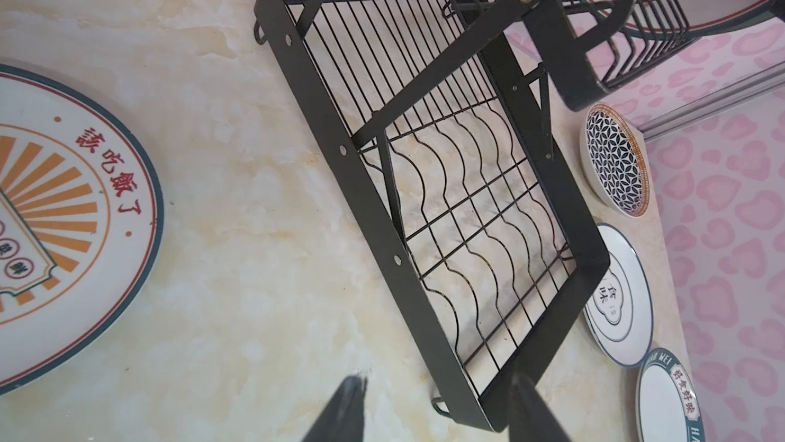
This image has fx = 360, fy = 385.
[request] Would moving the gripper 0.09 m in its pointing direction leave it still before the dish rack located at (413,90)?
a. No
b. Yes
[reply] b
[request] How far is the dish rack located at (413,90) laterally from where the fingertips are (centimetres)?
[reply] 1.4 cm to the left.
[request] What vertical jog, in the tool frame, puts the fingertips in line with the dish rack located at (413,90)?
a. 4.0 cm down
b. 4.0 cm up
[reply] b
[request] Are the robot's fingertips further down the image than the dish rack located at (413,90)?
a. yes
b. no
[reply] a
